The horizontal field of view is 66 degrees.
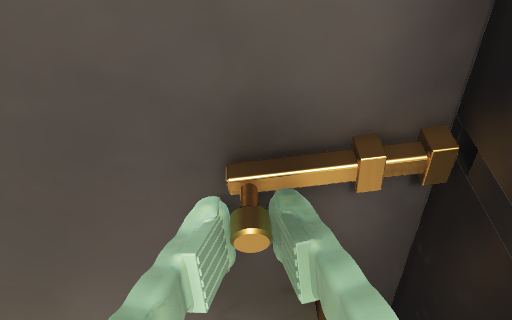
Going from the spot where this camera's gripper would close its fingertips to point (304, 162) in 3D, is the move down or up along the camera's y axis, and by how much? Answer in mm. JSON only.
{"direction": "up", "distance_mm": 28}

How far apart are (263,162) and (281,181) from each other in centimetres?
1.2

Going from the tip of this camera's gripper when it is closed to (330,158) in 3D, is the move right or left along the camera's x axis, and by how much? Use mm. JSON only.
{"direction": "right", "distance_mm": 36}

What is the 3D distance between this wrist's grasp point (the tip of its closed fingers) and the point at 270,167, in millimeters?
28

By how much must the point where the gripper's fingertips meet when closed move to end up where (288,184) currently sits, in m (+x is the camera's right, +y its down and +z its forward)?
(0.017, -0.018, 0.008)

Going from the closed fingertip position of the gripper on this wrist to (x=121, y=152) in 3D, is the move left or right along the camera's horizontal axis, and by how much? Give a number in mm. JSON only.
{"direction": "left", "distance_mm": 60}

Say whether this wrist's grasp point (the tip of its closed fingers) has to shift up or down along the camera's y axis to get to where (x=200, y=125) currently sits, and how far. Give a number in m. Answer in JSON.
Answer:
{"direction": "up", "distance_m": 0.044}

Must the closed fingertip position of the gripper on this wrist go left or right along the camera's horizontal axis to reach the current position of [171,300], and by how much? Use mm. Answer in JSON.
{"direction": "left", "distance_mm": 25}

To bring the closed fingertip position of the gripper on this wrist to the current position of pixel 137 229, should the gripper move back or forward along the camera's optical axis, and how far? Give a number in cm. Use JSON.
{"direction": "forward", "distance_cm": 5.1}

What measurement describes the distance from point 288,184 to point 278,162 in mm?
11

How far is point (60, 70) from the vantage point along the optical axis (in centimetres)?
14.6

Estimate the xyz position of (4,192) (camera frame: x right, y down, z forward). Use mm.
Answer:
(-125, 16, 195)

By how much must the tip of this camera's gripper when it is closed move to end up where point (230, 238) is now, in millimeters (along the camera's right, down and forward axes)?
(-9, 3, -14)

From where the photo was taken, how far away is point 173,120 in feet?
0.548

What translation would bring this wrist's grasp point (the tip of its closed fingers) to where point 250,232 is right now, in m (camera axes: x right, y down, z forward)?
(0.000, -0.001, -0.018)

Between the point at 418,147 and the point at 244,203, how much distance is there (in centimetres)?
8.3

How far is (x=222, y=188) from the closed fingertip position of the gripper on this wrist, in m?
0.035

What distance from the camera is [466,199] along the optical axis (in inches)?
7.28

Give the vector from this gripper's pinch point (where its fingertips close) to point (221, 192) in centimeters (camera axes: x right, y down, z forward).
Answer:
(-1.6, -1.3, 3.0)

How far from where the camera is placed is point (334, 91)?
161mm
